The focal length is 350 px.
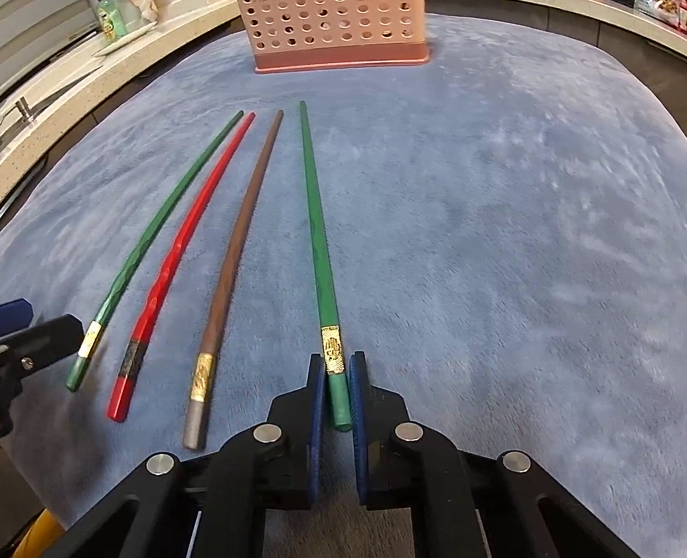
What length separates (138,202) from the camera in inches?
8.28

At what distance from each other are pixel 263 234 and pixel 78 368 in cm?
12.3

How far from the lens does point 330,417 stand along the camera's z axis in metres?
0.116

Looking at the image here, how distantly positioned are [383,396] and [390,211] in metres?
0.102

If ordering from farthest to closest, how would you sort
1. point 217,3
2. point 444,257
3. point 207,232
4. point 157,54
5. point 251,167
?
point 217,3 → point 157,54 → point 251,167 → point 207,232 → point 444,257

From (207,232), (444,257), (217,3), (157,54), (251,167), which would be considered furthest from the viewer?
(217,3)

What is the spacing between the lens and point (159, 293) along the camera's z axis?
0.509 ft

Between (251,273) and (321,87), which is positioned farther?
(321,87)

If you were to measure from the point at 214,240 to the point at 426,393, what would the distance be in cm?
12.9

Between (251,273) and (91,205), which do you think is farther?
(91,205)

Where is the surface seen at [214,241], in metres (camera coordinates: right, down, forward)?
(-0.068, -0.020, 0.174)

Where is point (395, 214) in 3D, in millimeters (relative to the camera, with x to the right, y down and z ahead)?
(26, -31, 167)

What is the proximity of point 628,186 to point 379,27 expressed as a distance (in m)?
0.248

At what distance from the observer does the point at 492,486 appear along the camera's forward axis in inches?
2.43

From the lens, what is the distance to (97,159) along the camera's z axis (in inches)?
10.85

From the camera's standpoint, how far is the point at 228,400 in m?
0.124

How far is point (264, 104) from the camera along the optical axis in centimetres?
26.4

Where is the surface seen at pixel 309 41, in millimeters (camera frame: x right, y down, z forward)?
(-33, -233, 283)

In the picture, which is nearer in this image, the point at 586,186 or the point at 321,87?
the point at 586,186

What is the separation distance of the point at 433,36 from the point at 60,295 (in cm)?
45.9

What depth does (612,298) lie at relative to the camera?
0.122 metres

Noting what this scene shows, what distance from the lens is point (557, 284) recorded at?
132mm

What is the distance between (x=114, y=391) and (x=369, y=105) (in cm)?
24.6
